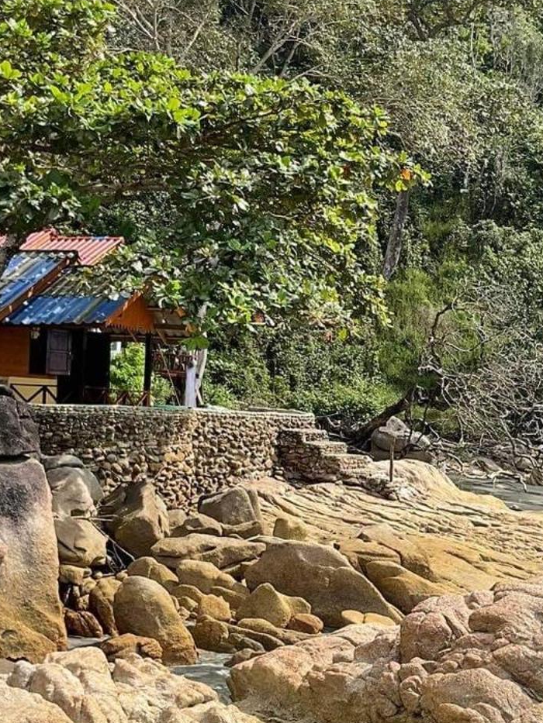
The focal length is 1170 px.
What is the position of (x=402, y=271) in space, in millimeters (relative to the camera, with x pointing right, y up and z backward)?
(3979, 2717, -35593)

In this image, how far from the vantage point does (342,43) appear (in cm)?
3082

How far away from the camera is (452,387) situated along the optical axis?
2666cm

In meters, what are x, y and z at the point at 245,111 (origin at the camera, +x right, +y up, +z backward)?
(-0.30, 3.01, -14.49)

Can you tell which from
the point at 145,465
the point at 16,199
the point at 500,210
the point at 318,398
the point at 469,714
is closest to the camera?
the point at 469,714

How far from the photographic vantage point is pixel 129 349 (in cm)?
2587

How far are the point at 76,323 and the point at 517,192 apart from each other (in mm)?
21542

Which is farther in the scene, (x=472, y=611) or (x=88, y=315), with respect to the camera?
(x=88, y=315)

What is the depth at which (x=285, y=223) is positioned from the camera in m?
15.2

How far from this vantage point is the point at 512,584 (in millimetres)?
10218

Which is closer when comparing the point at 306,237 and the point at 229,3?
the point at 306,237

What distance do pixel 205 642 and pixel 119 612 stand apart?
894 mm

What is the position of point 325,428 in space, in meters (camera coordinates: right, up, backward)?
(1.25, -1.55, -27.06)

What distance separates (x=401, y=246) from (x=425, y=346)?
6.78 metres

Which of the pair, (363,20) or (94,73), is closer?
(94,73)

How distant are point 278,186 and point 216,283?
4.82 feet

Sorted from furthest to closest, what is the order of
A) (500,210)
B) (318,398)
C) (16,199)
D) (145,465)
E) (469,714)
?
1. (500,210)
2. (318,398)
3. (145,465)
4. (16,199)
5. (469,714)

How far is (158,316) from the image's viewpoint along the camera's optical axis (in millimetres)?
20735

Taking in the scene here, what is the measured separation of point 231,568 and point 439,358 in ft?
52.7

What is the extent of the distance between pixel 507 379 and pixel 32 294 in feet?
38.8

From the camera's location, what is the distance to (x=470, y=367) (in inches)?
1135

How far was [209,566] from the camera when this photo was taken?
12907 mm

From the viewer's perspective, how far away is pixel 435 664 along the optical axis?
8.83 metres
